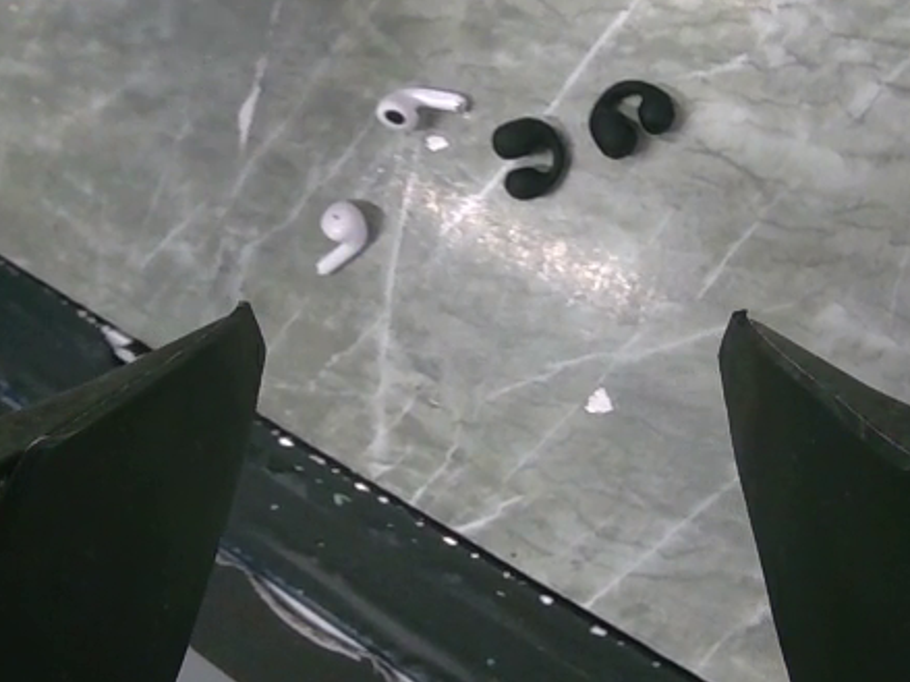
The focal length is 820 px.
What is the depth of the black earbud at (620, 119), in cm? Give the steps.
Actual size ≈ 2.5 cm
Opposite edges: (594, 137), (664, 92)
Size in the image = √((664 − 594)² + (137 − 92)²) = 83 px
Distance from the camera = focal length × actual size / size in the image = 820 × 2.5 / 83 = 24.7 cm
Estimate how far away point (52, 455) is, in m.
0.09
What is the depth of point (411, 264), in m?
0.30
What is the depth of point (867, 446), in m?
0.09
